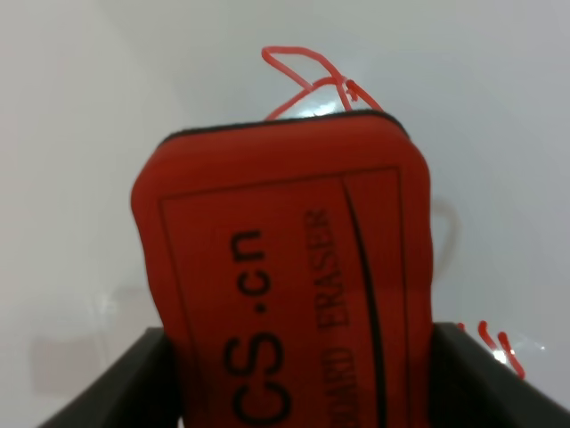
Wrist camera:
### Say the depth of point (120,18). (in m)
0.228 m

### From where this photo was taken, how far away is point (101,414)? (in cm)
8.4 cm

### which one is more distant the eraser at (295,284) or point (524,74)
Point (524,74)

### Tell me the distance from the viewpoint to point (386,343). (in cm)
10.9 cm

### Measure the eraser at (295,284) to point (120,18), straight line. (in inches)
6.7 in

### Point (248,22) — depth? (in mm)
228 mm

